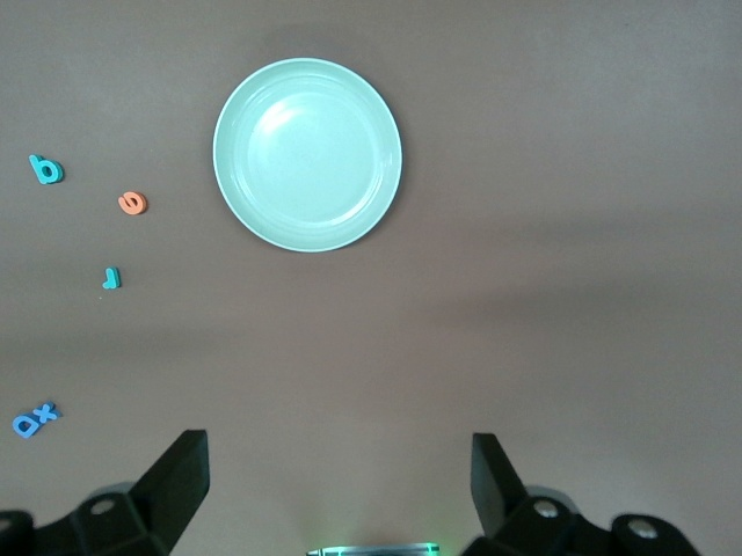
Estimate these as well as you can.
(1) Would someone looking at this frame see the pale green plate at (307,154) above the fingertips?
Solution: Yes.
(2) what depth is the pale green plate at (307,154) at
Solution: Depth: 491 mm.
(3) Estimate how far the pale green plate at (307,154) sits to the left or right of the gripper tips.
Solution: Close to 58 mm left.
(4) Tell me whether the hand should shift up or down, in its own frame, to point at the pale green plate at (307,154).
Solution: Move the gripper up.
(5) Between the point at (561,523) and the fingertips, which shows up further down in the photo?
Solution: In the photo, the point at (561,523) appears further down.
